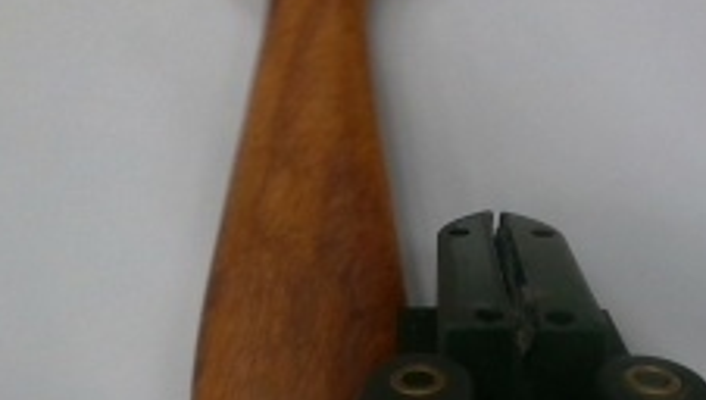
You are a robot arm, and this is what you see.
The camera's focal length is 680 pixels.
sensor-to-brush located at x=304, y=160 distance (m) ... 0.096
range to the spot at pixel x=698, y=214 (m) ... 0.118
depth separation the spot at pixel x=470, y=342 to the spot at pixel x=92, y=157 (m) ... 0.054
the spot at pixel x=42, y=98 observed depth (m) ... 0.131
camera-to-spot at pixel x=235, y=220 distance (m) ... 0.094
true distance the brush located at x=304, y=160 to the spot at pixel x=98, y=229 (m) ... 0.044
